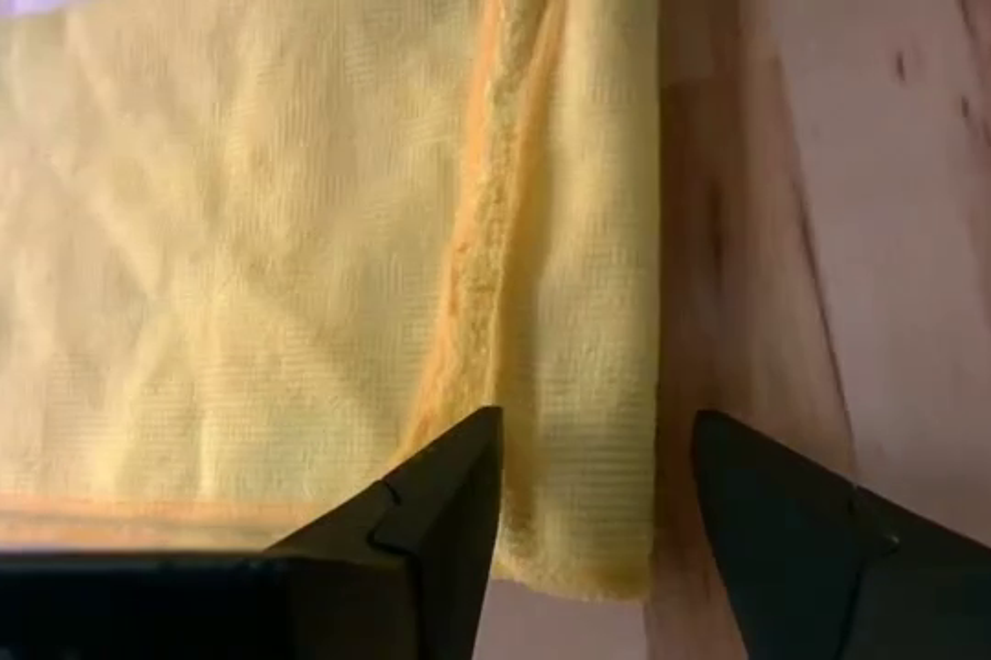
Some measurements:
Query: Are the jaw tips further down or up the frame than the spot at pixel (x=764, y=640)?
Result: up
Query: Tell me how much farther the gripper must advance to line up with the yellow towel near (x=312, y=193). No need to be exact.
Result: 0.05 m
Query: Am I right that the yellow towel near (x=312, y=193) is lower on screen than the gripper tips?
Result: no
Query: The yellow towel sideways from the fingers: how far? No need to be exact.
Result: left: 0.07 m
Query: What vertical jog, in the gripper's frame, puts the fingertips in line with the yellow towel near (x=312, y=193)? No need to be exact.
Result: up: 0.04 m
